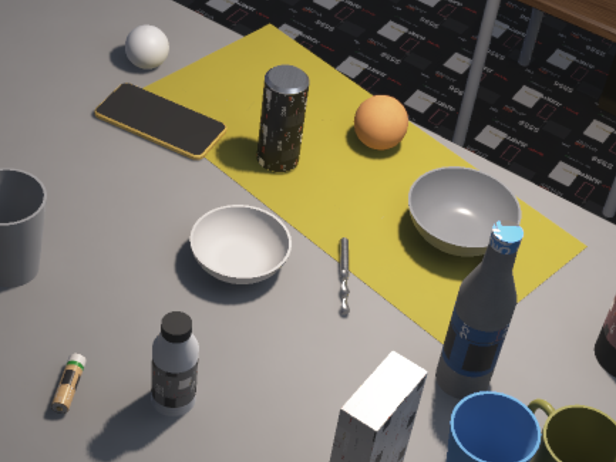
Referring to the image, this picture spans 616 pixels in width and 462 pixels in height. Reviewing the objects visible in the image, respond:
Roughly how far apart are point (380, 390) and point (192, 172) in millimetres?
522

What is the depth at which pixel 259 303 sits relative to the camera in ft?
4.676

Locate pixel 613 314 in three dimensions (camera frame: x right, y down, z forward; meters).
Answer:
(0.333, 0.091, 1.366)

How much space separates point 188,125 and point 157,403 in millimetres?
436

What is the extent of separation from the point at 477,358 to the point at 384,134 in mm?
381

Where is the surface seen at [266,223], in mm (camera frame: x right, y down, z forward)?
(-48, -8, 1481)

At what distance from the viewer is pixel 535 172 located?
2874 mm

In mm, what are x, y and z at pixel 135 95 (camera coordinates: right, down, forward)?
(-219, -173, 1637)

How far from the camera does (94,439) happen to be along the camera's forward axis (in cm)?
127.7

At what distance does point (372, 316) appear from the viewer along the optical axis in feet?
4.688

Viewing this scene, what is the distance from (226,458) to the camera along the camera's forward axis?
127.7cm

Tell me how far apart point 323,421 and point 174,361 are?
18.0cm

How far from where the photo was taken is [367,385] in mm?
1135

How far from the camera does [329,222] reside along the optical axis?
60.05 inches

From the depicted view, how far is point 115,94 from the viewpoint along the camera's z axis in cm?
163.5

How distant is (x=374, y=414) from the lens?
3.654 ft
